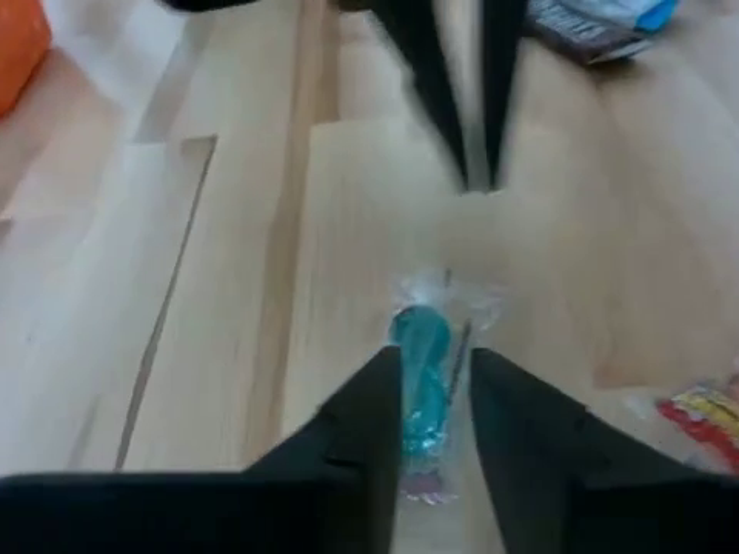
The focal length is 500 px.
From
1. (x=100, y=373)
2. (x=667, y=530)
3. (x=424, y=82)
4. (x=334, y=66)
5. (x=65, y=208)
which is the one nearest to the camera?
(x=667, y=530)

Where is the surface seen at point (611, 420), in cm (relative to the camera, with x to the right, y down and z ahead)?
(6.4, 3.8, 12.7)

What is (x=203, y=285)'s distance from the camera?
176 millimetres

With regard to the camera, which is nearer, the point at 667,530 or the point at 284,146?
the point at 667,530

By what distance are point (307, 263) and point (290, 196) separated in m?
0.04

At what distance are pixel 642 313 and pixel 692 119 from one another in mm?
107

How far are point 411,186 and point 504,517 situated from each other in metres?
0.14

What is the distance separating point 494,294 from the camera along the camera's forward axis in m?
0.16

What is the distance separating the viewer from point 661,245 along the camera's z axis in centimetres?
16.1

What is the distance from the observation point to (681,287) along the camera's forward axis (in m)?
0.15

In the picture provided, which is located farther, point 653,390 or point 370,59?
point 370,59

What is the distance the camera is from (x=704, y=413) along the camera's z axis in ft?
0.36

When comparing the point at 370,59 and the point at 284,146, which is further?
the point at 370,59

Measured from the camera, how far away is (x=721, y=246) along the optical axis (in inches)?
6.20

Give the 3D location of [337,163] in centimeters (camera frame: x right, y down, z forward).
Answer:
(-1.3, -4.7, 21.0)

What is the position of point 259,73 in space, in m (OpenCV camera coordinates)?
(-0.058, -0.108, 0.267)

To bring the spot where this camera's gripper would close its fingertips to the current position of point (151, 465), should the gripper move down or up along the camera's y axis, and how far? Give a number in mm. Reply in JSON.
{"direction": "down", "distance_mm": 31}

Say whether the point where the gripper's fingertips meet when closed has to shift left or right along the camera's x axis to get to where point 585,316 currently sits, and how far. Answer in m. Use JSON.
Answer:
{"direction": "right", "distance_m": 0.050}

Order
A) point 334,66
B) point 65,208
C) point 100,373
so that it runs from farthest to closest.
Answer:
point 334,66 > point 65,208 > point 100,373

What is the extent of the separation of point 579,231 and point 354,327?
84 millimetres

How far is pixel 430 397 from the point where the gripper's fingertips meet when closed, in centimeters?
1.9

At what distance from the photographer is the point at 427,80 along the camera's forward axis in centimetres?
12.7

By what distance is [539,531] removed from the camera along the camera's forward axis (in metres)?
0.07

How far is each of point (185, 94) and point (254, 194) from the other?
3.82 inches

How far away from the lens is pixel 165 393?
0.15 m

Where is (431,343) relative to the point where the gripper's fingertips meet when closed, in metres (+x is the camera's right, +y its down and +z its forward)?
(0.002, -0.002, 0.025)

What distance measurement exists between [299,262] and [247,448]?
0.218 feet
